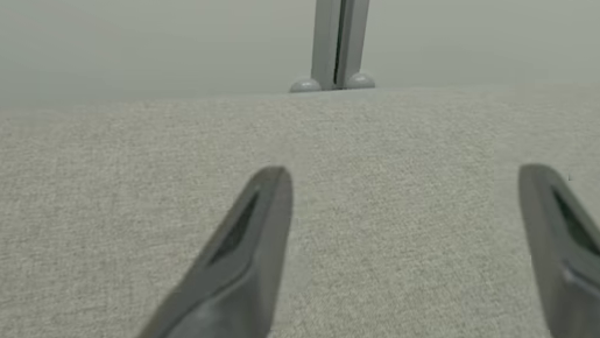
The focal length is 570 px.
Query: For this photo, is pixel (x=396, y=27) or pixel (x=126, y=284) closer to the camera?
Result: Pixel (x=126, y=284), by the look of it.
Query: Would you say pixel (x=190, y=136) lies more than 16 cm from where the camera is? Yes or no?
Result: Yes.
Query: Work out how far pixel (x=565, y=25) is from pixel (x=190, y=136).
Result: About 57.7 cm, straight-line.
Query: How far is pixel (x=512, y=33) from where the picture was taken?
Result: About 69.1 cm from the camera.
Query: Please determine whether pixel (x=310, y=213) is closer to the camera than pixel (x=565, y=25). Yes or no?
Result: Yes.
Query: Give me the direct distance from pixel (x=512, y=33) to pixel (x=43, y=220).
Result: Straight line: 60.2 cm.
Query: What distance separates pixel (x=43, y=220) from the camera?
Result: Roughly 25.5 cm from the viewpoint.
